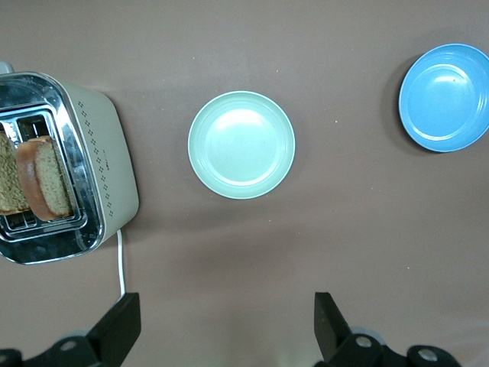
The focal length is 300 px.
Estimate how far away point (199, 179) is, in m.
0.58
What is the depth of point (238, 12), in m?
0.53
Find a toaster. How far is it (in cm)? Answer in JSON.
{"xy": [40, 105], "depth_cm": 36.8}
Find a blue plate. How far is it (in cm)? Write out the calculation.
Position in the image: (444, 111)
Edges: (443, 45), (443, 151)
Apparent size = 151 - 45 = 106 px
Real size ≈ 19.5 cm
Depth = focal length · real size / apparent size = 300 · 19.5 / 106 = 55.2 cm
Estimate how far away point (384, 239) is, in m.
0.62
